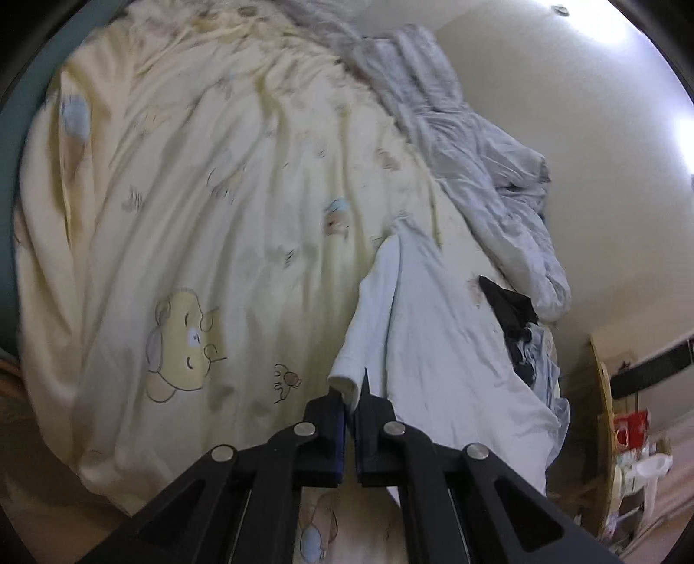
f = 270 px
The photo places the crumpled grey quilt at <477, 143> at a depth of 0.779 meters.
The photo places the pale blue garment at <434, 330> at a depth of 0.288 meters.
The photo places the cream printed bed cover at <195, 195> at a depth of 0.150 meters.
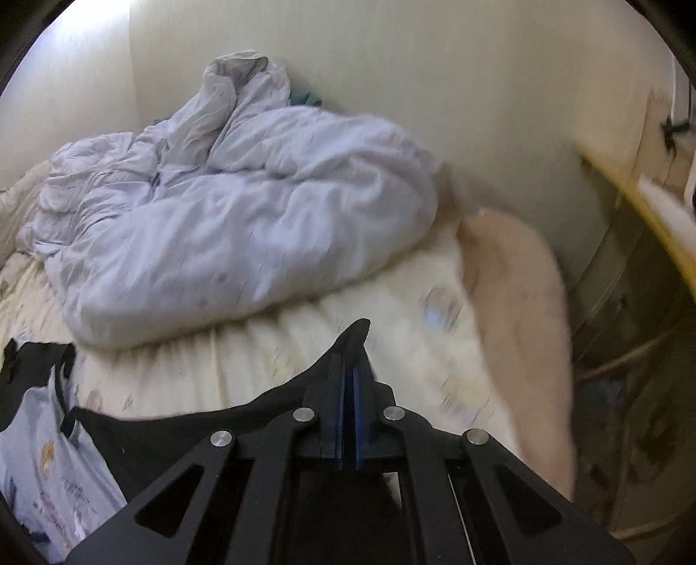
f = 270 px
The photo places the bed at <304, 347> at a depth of 0.255 meters.
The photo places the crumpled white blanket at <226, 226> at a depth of 0.276 meters.
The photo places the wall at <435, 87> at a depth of 0.426 meters.
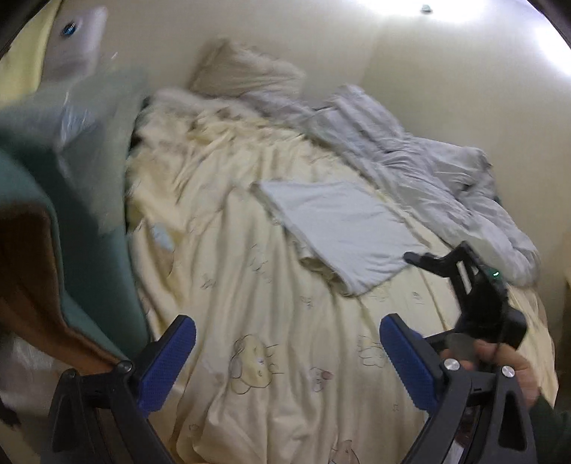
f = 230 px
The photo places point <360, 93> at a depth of 0.944 meters.
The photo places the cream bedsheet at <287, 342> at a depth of 0.226 meters.
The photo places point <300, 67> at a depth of 1.202 meters.
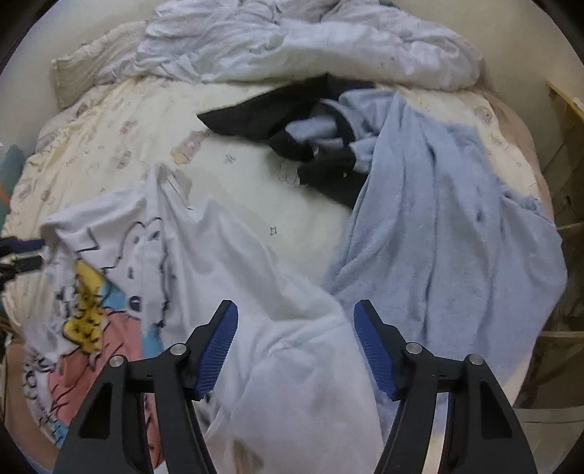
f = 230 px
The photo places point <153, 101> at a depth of 0.435 meters.
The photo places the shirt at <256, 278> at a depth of 0.189 meters.
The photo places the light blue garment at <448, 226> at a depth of 0.166 meters.
